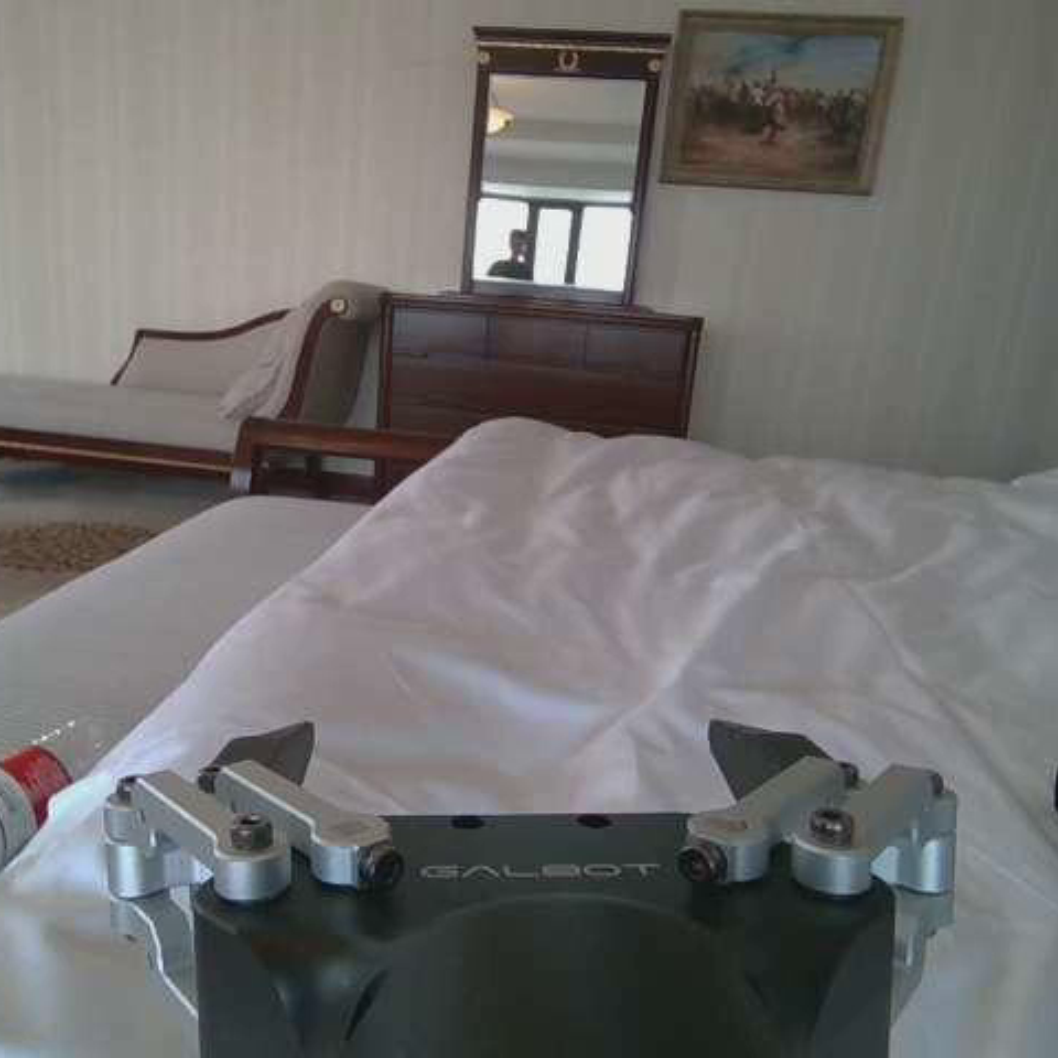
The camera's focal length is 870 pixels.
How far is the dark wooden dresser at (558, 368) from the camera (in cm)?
314.7
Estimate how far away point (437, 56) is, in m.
3.37
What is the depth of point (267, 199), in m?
3.59
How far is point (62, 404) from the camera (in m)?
3.16
